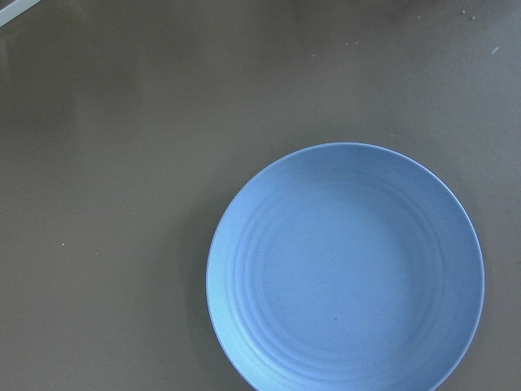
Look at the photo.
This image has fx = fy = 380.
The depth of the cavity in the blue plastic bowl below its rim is 2 centimeters.
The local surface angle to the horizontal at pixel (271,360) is 18°.
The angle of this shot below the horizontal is 88°.
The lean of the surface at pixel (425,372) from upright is 63°.
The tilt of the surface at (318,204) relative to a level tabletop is 6°.
